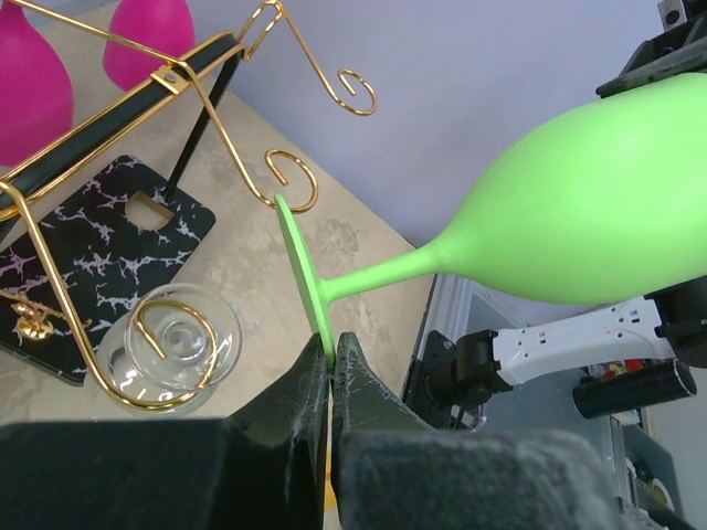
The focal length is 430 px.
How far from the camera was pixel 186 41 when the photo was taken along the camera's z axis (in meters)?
0.42

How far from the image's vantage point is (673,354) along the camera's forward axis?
44.9 cm

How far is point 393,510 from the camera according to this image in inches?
1.14

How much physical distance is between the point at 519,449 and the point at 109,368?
0.710 feet

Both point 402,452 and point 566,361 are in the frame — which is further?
point 566,361

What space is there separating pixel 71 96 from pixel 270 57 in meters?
0.42

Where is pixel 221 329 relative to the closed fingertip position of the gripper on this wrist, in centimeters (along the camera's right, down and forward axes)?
(-6.4, 0.7, 7.7)

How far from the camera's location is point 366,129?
0.74 m

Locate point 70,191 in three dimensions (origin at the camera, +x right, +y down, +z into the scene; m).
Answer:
(-0.334, -0.089, 0.491)

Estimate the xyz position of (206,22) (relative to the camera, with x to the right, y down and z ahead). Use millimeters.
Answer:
(-251, -403, 696)

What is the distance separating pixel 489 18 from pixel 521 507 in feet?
2.22

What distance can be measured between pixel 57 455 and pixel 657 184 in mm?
166

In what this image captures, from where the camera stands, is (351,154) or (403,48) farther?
(351,154)

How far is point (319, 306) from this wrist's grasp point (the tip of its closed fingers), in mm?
24

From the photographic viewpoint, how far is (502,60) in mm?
607

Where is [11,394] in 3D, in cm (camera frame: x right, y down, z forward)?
(-31.3, 11.3, 38.2)

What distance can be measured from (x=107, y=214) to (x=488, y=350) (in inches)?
19.87

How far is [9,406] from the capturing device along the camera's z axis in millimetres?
378

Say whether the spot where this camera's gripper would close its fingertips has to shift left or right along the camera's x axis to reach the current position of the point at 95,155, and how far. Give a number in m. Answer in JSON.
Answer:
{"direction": "left", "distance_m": 0.136}

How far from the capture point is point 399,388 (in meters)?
0.66

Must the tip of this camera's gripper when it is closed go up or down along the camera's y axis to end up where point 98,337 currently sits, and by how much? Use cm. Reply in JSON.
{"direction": "down", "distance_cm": 4.4}

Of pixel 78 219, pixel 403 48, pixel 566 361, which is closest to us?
pixel 78 219

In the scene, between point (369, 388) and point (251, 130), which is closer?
point (369, 388)

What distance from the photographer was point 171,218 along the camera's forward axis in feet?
1.76

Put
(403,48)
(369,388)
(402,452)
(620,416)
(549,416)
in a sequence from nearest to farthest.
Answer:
1. (402,452)
2. (369,388)
3. (403,48)
4. (549,416)
5. (620,416)

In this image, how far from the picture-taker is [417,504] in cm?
2.9

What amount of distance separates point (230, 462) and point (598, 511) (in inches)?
1.12
